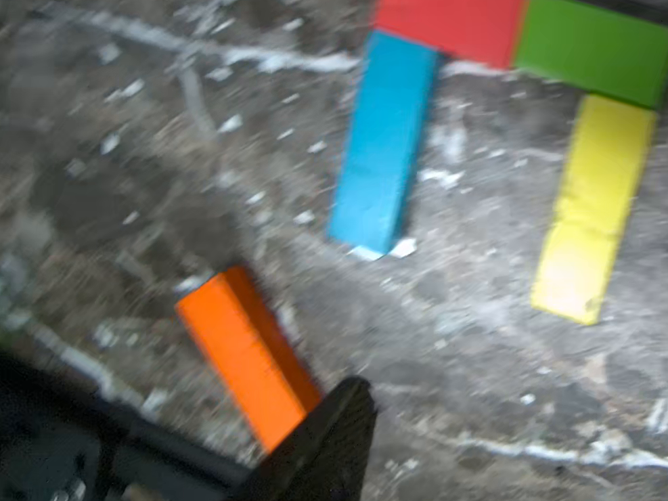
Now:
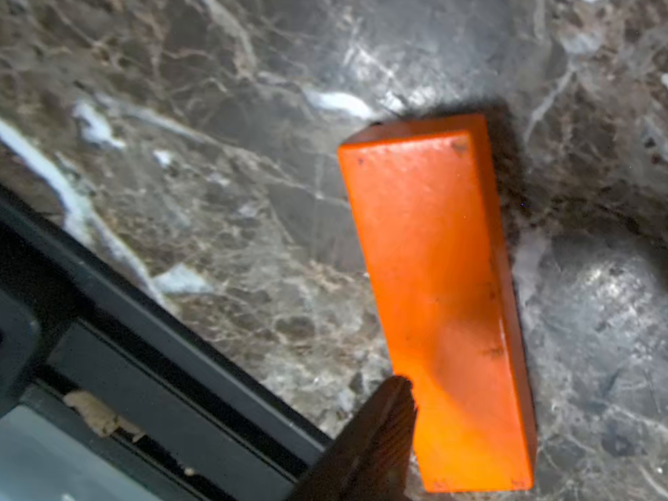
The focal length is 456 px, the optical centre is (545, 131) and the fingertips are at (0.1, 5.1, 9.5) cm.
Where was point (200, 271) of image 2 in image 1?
[163, 388]
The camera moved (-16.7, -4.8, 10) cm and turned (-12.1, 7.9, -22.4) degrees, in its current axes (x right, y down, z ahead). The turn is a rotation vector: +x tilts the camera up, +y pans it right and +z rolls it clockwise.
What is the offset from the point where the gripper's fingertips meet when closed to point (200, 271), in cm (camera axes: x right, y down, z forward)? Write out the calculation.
Match in image 1: (163, 388)
Lens distortion: small
Without the rotation = (163, 388) rotated by (12.1, -7.9, 22.4) degrees = (12, 119)
Parallax in x = 12 − 200 = -188 px
Pixels from centre = 12 − 545 = -533 px
Depth = (focal length × move right − pixels from centre × move ahead) ÷ parallax = (456 × (-16.7) − (-533) × 10) ÷ (-188) = (-7615.2 − (-5330)) ÷ (-188) = -2285.2 ÷ (-188) = 12.2 cm
Right of the camera ≈ -9.3 cm
Down from the camera ≈ 3.5 cm
From the fingertips = (right, down, depth) − fingertips = (-9.3, 3.5, 12.2) − (0.1, 5.1, 9.5) = (-9.4, -1.6, 2.7) cm
Between the fingers? no
